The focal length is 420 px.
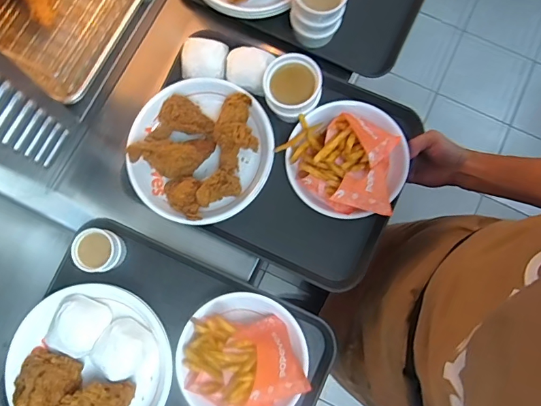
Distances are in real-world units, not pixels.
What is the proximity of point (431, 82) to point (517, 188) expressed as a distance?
3.761 feet

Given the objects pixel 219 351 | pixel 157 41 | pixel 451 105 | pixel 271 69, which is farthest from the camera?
pixel 451 105

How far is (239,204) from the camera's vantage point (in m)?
0.62

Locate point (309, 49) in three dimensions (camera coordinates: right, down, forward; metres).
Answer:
(0.068, -0.263, 0.719)

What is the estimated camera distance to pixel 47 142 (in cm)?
60.6

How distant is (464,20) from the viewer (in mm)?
1624

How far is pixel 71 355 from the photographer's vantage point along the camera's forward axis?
55.5cm

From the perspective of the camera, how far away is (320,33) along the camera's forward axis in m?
0.67

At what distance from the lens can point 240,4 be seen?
69.0 cm

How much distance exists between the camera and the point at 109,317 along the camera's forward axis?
57.7 centimetres

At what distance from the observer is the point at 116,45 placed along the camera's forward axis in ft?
2.32

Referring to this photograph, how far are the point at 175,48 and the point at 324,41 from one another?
34.5 centimetres

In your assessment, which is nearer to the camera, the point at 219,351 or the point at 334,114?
the point at 219,351

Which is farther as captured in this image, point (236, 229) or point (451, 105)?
point (451, 105)

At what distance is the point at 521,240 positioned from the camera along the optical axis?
38.9 cm

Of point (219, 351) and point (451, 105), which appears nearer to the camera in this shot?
point (219, 351)

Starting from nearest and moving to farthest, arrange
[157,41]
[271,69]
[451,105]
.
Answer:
1. [271,69]
2. [157,41]
3. [451,105]

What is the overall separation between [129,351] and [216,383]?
0.396 ft

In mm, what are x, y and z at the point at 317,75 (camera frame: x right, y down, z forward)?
(67, -183, 604)

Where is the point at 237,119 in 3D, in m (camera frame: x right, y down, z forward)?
(-0.047, -0.118, 0.596)

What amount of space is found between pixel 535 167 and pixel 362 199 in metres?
0.23

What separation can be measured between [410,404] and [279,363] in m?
0.16

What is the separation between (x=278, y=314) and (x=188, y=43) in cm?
42.4
